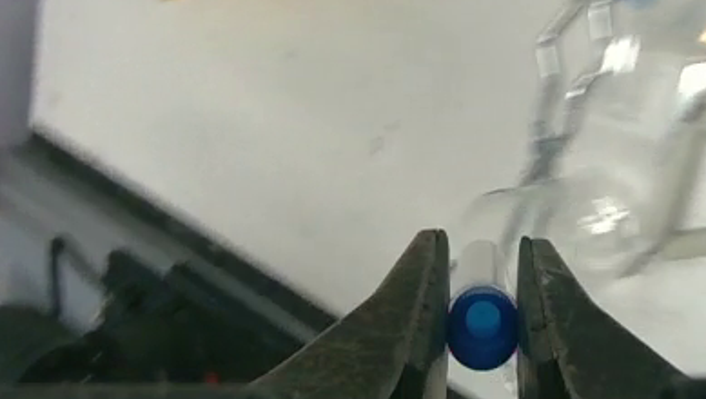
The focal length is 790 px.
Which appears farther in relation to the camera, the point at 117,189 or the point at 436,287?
the point at 117,189

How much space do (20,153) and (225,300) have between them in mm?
293

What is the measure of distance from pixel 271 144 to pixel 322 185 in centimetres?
4.9

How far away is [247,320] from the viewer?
0.531m

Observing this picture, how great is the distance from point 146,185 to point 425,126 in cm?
26.3

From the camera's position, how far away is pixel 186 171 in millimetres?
566

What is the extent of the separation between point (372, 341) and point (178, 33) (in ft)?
1.607

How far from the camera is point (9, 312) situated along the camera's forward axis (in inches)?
19.81

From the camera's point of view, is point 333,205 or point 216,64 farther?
point 216,64

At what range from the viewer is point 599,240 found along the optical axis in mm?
353

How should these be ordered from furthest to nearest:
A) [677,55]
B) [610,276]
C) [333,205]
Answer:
[333,205] > [610,276] > [677,55]

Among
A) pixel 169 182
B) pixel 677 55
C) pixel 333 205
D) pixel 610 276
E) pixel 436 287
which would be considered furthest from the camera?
pixel 169 182

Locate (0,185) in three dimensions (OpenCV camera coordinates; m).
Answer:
(-0.301, -0.014, 0.751)

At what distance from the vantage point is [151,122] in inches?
23.08

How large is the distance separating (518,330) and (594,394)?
41mm

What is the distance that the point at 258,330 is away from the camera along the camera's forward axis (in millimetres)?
525

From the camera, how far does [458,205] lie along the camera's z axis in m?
0.409

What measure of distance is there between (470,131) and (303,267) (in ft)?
0.507

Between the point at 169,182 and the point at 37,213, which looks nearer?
the point at 169,182

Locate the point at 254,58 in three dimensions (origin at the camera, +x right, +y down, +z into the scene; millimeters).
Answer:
(-58, -88, 502)

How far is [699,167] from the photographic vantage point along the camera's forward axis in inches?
12.40

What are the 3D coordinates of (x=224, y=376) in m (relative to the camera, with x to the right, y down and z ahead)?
(-0.080, 0.114, 0.541)

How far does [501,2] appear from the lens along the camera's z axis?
372 mm
